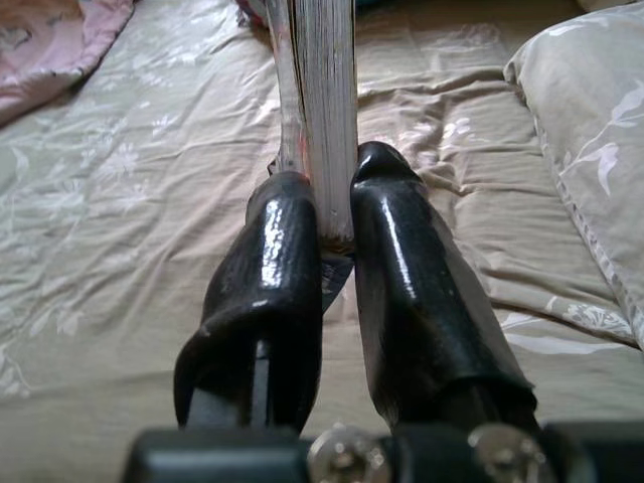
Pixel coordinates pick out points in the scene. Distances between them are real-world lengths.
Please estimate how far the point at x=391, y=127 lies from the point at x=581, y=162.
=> ~27.2 centimetres
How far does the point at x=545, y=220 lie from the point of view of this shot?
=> ~47.0 centimetres
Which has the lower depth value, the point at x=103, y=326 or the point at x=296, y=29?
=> the point at x=296, y=29
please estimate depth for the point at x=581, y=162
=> ~43.8 centimetres
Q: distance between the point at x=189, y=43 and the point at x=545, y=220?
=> ~82.2 centimetres
